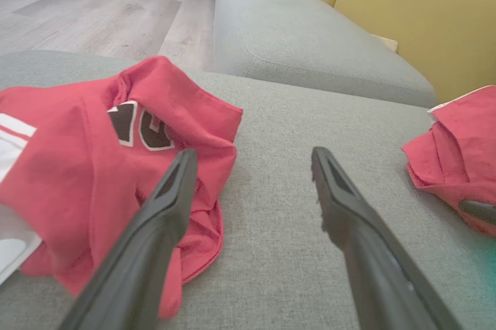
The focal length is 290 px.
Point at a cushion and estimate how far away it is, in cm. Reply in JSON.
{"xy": [287, 41], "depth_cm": 71.4}
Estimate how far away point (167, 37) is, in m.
1.532
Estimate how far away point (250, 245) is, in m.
0.203
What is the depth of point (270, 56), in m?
0.662
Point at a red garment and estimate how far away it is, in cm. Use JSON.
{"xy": [81, 179], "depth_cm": 12.8}
